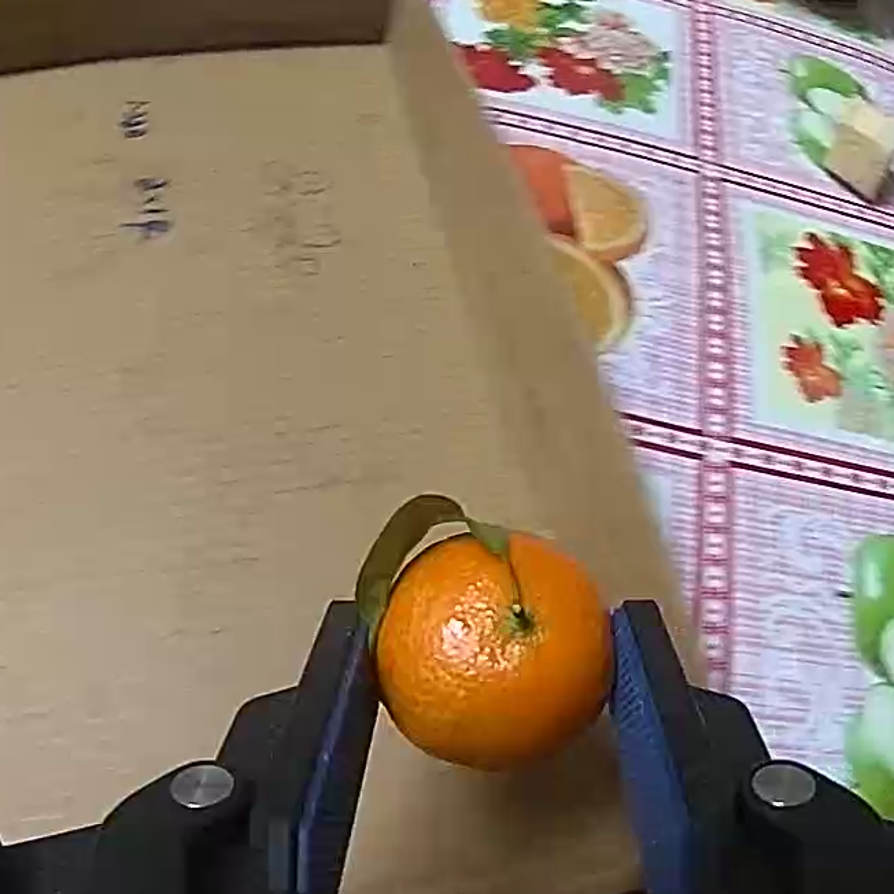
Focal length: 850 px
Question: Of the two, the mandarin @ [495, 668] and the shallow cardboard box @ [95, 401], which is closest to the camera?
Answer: The mandarin

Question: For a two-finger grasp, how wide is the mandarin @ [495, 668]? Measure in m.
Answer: Around 0.037 metres

